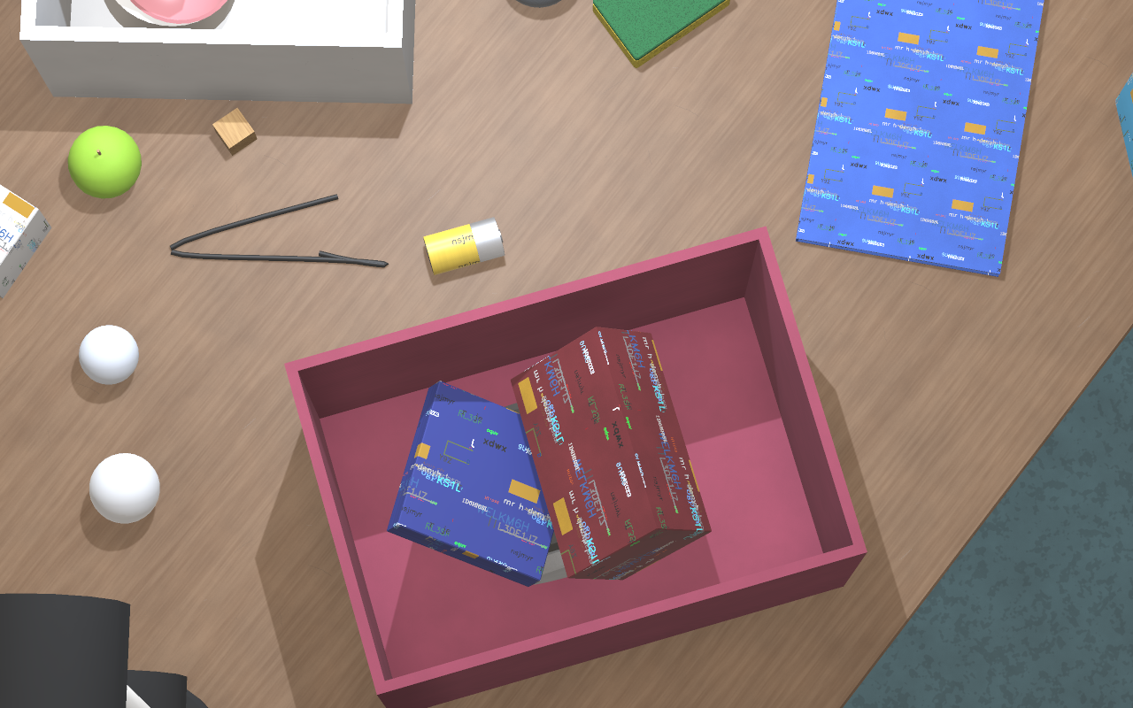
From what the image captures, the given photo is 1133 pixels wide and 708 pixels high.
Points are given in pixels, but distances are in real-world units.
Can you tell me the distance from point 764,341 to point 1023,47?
13.42 inches

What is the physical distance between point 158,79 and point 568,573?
545mm

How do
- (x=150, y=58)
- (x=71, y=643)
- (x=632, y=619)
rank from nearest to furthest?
(x=71, y=643) → (x=632, y=619) → (x=150, y=58)

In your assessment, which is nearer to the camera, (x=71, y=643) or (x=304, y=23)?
(x=71, y=643)

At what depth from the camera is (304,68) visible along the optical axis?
2647mm

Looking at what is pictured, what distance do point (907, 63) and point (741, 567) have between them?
44.5 centimetres

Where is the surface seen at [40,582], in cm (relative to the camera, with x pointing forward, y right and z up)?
(267.4, -42.8, -18.6)

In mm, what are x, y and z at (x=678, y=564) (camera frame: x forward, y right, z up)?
(2673, 91, -171)

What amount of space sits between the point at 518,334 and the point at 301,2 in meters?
0.375

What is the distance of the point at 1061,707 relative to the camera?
358.5 cm

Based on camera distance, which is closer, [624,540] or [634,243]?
[624,540]

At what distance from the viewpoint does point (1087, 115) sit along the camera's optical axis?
2.745 m

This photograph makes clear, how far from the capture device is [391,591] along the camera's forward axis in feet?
8.757

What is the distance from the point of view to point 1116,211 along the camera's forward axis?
8.955ft

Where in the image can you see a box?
(474, 488)

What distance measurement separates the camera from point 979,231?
2.715 m

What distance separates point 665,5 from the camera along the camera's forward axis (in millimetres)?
2732

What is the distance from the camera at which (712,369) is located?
2.702 metres
